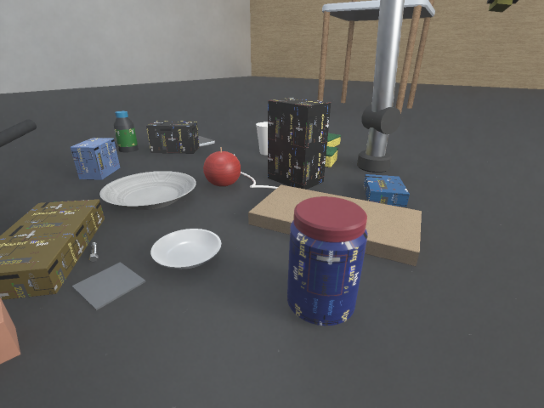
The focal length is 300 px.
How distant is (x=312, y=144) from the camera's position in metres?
0.58

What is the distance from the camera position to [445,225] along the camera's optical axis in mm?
487

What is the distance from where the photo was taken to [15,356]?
0.872ft

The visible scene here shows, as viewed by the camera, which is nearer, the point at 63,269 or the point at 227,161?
the point at 63,269

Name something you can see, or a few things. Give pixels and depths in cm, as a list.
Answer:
- tile [108, 285]: 34.7 cm
- box [95, 158]: 62.7 cm
- bowl [186, 248]: 41.3 cm

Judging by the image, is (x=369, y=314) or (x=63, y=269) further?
(x=63, y=269)

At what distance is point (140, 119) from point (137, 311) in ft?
3.77

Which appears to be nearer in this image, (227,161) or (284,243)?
(284,243)

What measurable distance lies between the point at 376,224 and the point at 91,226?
0.42 meters

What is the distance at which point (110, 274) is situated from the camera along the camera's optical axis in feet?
1.20

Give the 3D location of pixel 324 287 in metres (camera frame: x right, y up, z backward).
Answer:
(0.048, -0.076, -0.273)

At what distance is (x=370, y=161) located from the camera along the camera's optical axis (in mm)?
701

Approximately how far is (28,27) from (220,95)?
1427mm

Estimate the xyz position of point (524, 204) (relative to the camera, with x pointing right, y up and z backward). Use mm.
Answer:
(471, -1, -562)

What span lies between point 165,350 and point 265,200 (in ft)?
0.95

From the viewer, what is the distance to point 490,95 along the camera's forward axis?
7.628ft

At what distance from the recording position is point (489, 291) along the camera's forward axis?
34.8 cm

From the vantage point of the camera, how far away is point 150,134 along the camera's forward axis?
2.661ft
